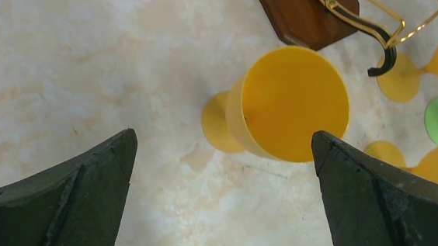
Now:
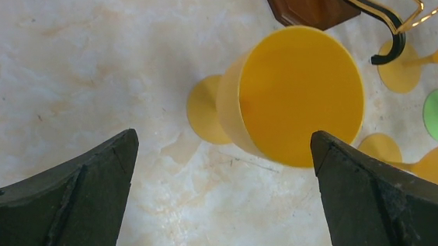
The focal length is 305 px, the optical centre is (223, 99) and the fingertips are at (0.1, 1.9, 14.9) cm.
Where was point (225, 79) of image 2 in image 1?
[231, 93]
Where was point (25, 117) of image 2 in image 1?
[64, 132]
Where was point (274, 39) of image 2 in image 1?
[269, 58]
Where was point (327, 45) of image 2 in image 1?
[315, 61]
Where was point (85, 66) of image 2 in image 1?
[113, 87]
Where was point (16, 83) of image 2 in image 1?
[56, 103]
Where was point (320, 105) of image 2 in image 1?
[315, 112]
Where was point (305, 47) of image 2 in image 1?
[298, 64]
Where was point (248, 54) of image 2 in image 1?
[248, 71]
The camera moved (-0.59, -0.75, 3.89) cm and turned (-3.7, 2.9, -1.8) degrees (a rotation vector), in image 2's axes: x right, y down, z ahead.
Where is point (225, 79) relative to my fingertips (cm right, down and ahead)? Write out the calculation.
Same point in image 1: (231, 93)
Lens distortion: small
Without the rotation = (231, 93) rotated by (3.7, -2.9, 1.8) degrees = (216, 73)
Parallax in x = 216 - 225 = -9 px, too small to triangulate
Estimated depth ≈ 18.6 cm
Right of the camera = (x - centre x) * depth / focal length = (225 - 223) * 18.6 / 305 = 0.1 cm
Down from the camera = (y - centre y) * depth / focal length = (79 - 99) * 18.6 / 305 = -1.2 cm
From the fingertips = (right, down, depth) - fingertips = (0.1, -1.2, 18.6) - (0.1, 1.9, 14.9) = (0.0, -3.1, 3.7) cm
Between the fingers? no
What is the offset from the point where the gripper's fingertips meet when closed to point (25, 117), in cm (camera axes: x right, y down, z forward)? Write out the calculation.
Same point in image 1: (64, 132)
Lens distortion: small
Without the rotation = (64, 132) rotated by (3.7, -2.9, 1.8) degrees = (44, 107)
Parallax in x = 44 - 25 = 19 px
Pixels from centre = 44 - 223 = -179 px
Depth = (focal length * move right - pixels from centre * move ahead) / parallax = (305 * (-0.59) - (-179) * 3.89) / 19 = (-179.95 - (-696.31)) / 19 = 516.36 / 19 = 27.2 cm
Right of the camera ≈ -17.9 cm
Down from the camera ≈ 1.6 cm
From the fingertips = (right, down, depth) - fingertips = (-17.9, 1.6, 27.2) - (0.1, 1.9, 14.9) = (-18.0, -0.3, 12.3) cm
Between the fingers? no
